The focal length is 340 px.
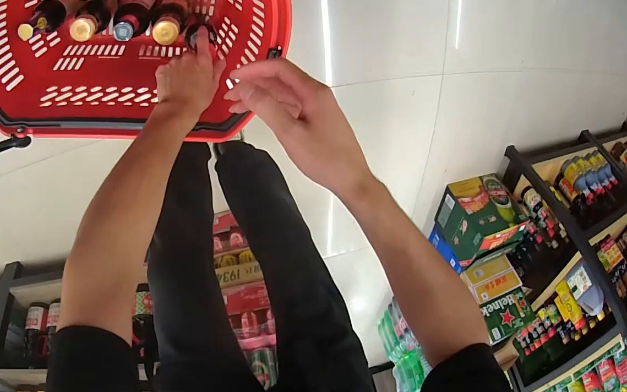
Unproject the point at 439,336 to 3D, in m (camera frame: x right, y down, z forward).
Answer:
(0.137, 0.138, 0.310)

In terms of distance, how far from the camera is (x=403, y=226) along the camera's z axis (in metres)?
0.297

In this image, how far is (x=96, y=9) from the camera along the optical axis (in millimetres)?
398

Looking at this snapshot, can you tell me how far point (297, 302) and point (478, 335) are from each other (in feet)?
1.015

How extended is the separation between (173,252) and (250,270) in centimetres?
46.5

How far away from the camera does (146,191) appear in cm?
29.9

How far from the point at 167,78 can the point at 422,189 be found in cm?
109.0

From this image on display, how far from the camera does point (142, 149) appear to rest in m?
0.324

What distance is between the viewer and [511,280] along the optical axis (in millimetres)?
1214

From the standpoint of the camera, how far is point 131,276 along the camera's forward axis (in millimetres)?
261

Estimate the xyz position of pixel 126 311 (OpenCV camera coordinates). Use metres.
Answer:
(-0.153, 0.098, 0.240)

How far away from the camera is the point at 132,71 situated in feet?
1.723

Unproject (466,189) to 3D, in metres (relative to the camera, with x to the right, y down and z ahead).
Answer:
(0.640, -0.032, 1.298)

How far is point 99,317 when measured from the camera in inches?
8.39

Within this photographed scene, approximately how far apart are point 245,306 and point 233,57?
2.018 feet

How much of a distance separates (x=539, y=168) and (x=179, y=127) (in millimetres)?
1368

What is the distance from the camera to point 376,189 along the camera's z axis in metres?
0.299
